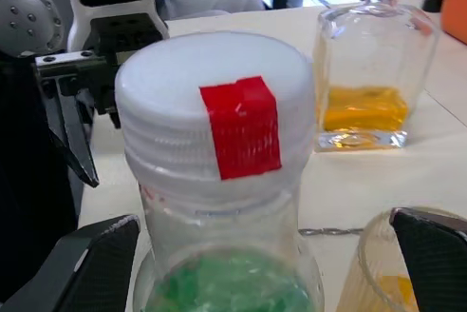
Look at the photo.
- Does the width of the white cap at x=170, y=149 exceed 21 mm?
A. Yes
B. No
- A
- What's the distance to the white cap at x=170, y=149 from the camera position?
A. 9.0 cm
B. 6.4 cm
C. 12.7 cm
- B
